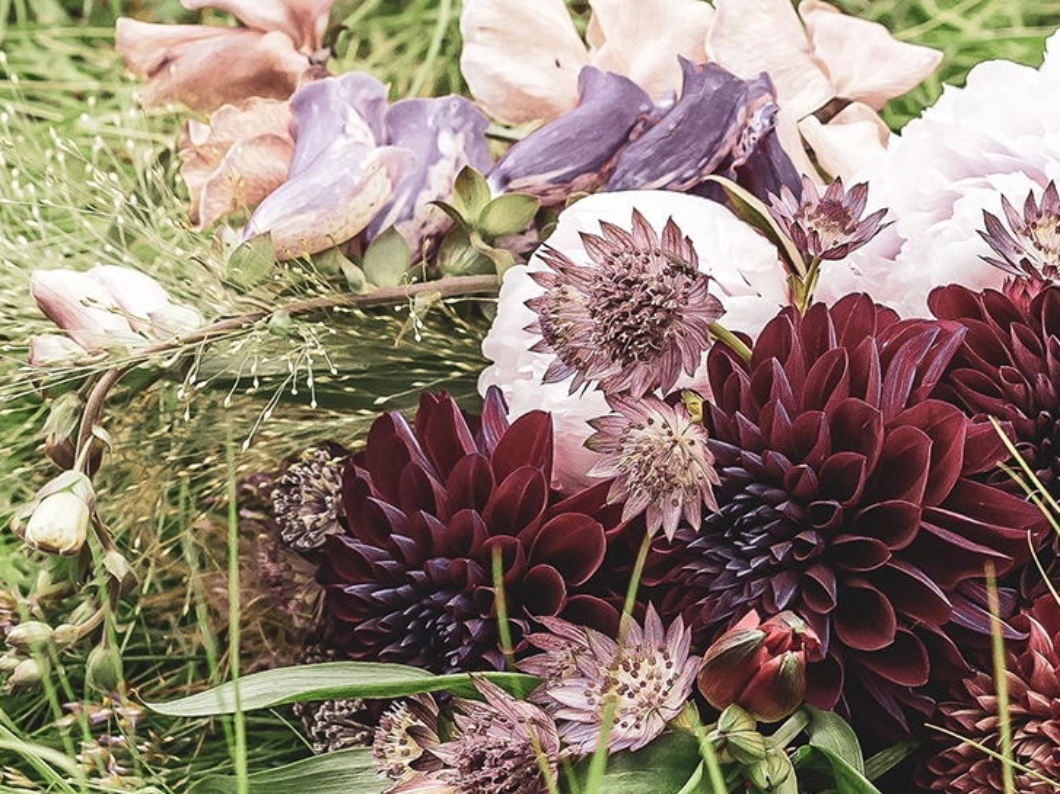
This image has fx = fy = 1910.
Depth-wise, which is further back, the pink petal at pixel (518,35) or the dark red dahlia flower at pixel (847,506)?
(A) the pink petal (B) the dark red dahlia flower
A
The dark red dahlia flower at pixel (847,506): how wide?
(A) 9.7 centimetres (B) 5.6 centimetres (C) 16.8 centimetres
A
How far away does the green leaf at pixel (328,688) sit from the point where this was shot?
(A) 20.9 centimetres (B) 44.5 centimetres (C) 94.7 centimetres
B
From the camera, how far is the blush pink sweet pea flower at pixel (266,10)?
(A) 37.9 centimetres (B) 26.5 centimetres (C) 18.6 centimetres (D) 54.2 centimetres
D
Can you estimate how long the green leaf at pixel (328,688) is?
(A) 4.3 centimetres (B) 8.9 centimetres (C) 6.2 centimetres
B
